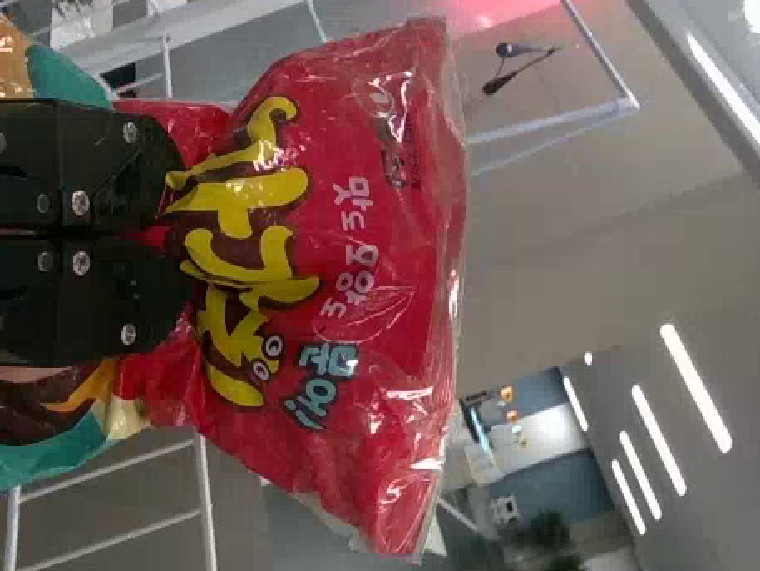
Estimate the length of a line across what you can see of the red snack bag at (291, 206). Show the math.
Real size ≈ 13.0 cm
Edge pixels: (290, 489), (293, 55)
Apparent size = √((293 - 290)² + (489 - 55)²) = 434 px
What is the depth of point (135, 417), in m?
0.188
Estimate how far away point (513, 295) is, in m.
1.533
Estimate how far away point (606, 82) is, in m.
1.570
